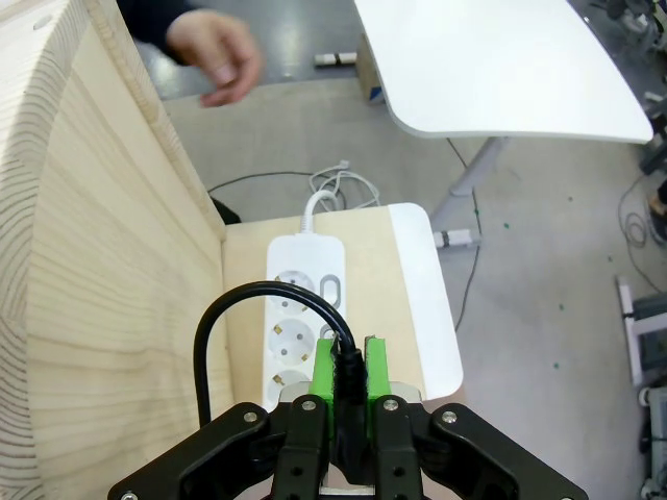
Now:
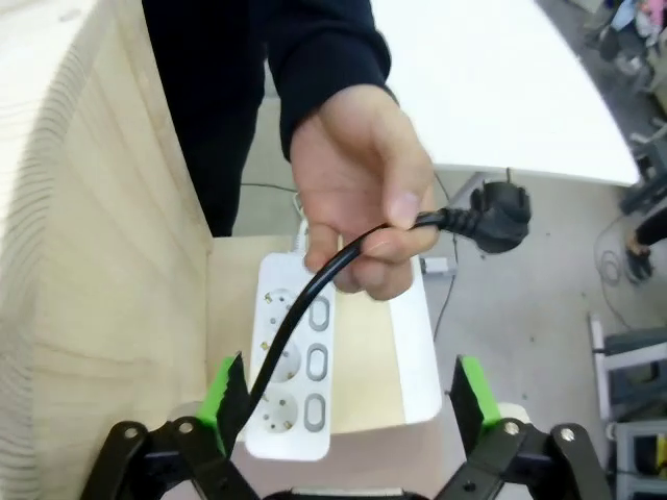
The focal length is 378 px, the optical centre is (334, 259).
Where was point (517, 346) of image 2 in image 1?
[546, 314]
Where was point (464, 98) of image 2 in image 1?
[470, 65]
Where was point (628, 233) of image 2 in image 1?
[651, 194]
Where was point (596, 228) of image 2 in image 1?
[618, 190]
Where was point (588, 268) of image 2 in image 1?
[612, 231]
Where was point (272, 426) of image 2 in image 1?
hidden
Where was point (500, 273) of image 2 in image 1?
[524, 241]
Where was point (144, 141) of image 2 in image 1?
[136, 134]
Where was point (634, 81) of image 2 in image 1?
[643, 39]
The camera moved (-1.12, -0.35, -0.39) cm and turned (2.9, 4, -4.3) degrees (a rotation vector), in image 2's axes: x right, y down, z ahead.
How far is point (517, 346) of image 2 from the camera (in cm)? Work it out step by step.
In image 1: (546, 314)
Lens distortion: too large to triangulate
Depth by eye ≈ 138.5 cm
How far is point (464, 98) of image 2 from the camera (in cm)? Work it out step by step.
In image 1: (470, 65)
Lens distortion: too large to triangulate
Depth by eye ≈ 57.5 cm
